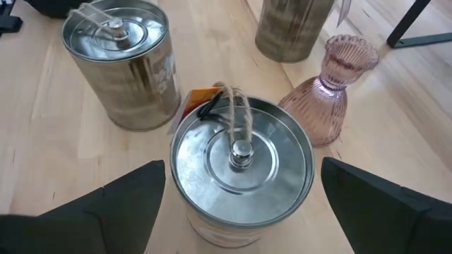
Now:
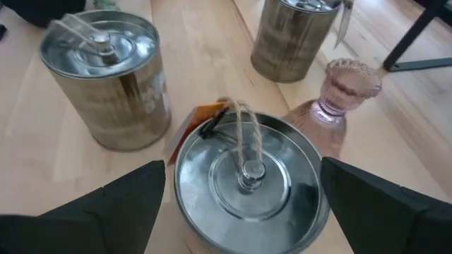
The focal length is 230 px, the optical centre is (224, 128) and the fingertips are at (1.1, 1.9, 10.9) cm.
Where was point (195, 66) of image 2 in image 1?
[201, 49]
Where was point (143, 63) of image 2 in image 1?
[154, 46]
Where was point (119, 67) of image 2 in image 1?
[132, 50]
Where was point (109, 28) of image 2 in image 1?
[121, 15]
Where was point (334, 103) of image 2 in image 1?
[334, 78]
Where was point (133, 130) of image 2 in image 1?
[147, 110]
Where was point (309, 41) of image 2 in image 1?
[311, 20]
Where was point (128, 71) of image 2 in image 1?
[141, 54]
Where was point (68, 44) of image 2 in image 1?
[85, 31]
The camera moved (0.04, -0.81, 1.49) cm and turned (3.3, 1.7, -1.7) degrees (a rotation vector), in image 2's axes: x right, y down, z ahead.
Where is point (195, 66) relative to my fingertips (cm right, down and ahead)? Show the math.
Match in image 1: (201, 49)
Lens distortion: small
Corrected for the turn = (201, 49) rotated by (-3.3, -1.7, 1.7) degrees = (197, 63)
Disparity in y = 63 - 66 = -3 px, too small to triangulate
Estimated depth ≈ 28.3 cm
Right of the camera = (x - centre x) * depth / focal length = (195 - 224) * 28.3 / 230 = -3.6 cm
Down from the camera = (y - centre y) * depth / focal length = (66 - 128) * 28.3 / 230 = -7.6 cm
From the fingertips = (right, down, depth) - fingertips = (-3.6, -7.6, 28.3) - (1.1, 1.9, 10.9) = (-4.7, -9.5, 17.4) cm
Between the fingers? no
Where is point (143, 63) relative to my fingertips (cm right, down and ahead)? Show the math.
Match in image 1: (154, 46)
Lens distortion: small
Corrected for the turn = (154, 46) rotated by (-3.3, -1.7, 1.7) degrees = (150, 58)
Disparity in x = 150 - 143 = 7 px, too small to triangulate
Estimated depth ≈ 14.9 cm
Right of the camera = (x - centre x) * depth / focal length = (143 - 224) * 14.9 / 230 = -5.2 cm
Down from the camera = (y - centre y) * depth / focal length = (63 - 128) * 14.9 / 230 = -4.2 cm
From the fingertips = (right, down, depth) - fingertips = (-5.2, -4.2, 14.9) - (1.1, 1.9, 10.9) = (-6.3, -6.1, 4.0) cm
Between the fingers? no
